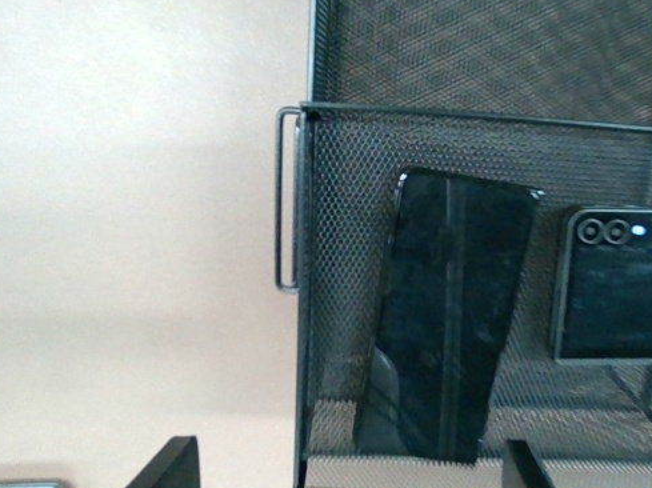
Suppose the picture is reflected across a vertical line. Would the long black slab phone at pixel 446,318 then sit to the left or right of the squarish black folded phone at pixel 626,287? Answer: Right
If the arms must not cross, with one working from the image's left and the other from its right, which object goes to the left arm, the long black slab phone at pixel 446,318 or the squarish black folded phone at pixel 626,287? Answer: The long black slab phone
